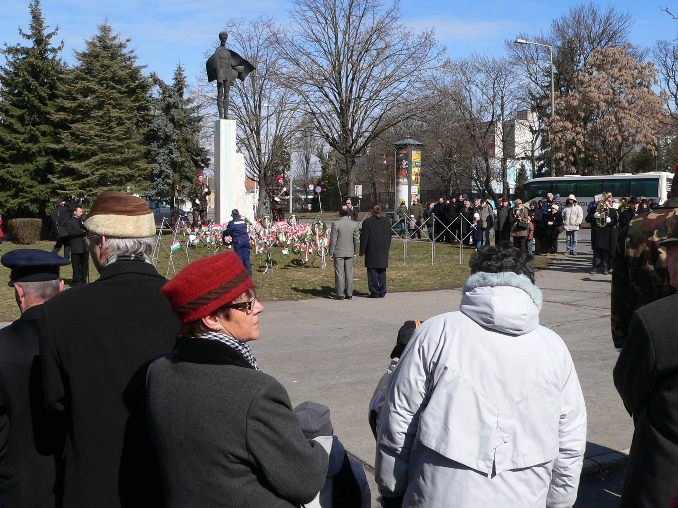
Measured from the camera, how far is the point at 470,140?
155 feet

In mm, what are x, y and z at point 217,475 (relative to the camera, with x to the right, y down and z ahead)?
(-350, 643, 1899)

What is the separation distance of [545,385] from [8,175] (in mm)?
33094

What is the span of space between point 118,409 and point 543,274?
1555 centimetres

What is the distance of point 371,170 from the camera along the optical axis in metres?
58.4

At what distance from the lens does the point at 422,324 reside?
8.96ft

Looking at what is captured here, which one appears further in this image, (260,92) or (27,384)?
(260,92)

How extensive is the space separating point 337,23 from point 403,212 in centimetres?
896

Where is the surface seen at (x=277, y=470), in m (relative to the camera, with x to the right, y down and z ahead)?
(-0.18, 0.63, 1.90)

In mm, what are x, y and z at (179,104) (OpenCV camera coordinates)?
(-9983, -9374, 40921)

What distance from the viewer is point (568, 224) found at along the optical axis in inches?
839

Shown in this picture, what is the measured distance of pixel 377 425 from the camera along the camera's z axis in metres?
3.15

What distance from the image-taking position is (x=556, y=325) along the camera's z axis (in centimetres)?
990

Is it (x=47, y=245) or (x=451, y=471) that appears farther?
(x=47, y=245)

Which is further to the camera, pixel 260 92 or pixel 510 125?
pixel 510 125

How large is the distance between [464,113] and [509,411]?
4650 centimetres

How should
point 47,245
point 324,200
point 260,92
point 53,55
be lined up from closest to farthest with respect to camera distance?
point 47,245
point 53,55
point 260,92
point 324,200

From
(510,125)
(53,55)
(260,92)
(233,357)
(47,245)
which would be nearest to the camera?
(233,357)

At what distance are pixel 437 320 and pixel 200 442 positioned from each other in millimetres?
1079

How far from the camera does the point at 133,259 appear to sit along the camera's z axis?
256 cm

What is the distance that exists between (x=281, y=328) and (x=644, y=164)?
43435 millimetres

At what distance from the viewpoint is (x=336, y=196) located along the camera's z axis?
6839cm

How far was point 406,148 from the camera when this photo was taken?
111 feet
